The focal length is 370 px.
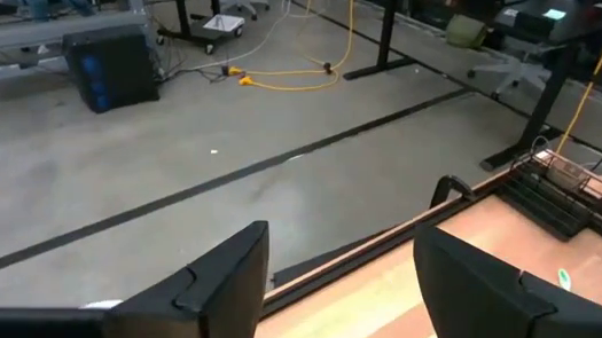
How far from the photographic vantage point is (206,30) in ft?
11.281

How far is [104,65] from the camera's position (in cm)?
243.4

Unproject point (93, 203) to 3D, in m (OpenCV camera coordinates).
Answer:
(-1.065, 0.177, 1.904)

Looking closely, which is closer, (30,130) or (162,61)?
(30,130)

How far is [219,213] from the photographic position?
1.852m

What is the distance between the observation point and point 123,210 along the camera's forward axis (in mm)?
1869

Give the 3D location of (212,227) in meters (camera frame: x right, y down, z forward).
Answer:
(-0.424, 0.281, 1.784)

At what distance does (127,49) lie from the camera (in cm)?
245.6

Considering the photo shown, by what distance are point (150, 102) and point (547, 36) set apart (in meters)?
2.447

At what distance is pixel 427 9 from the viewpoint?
159.78 inches

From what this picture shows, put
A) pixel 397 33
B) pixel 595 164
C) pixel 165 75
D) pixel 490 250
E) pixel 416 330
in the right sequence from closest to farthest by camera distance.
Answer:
1. pixel 416 330
2. pixel 490 250
3. pixel 595 164
4. pixel 165 75
5. pixel 397 33

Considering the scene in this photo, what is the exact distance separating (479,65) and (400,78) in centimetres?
80.8

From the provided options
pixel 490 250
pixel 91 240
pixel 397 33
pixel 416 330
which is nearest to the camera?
pixel 416 330

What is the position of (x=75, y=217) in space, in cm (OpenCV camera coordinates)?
(-111.2, 23.7, 182.4)

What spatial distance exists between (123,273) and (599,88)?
12.176 feet

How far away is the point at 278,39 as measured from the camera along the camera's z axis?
364.5 cm

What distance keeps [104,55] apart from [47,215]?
1119 millimetres

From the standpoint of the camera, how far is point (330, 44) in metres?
3.593

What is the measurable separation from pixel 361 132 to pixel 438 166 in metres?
0.540

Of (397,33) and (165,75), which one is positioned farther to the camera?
(397,33)

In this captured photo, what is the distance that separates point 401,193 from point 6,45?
254.5 centimetres

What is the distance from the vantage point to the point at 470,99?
279.1 centimetres
